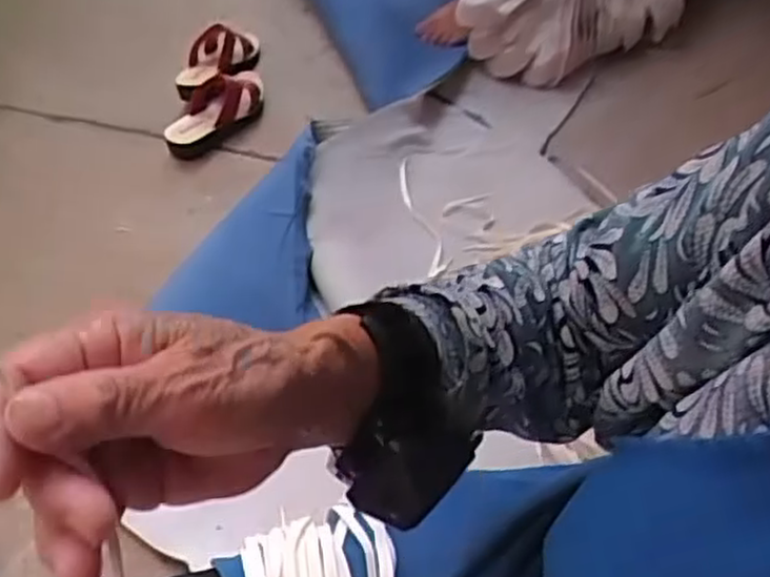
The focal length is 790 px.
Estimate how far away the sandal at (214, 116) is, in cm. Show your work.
Edge pixels: (166, 145), (261, 80)
True size ≈ 19.6 cm
Size in the image = √((261 − 166)² + (145 − 80)²) = 115 px
Distance from the camera = focal length × true size / size in the image = 790 × 19.6 / 115 = 134.6 cm
